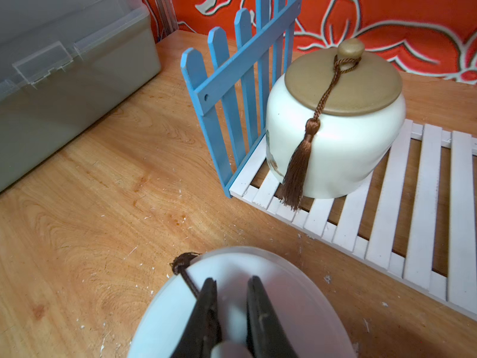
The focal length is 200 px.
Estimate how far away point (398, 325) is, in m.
0.179
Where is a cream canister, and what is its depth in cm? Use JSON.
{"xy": [336, 139], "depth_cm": 16.5}
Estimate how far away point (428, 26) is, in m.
0.341
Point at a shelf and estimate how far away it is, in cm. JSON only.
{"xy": [416, 201], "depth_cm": 22.0}
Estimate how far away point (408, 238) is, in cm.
21.4
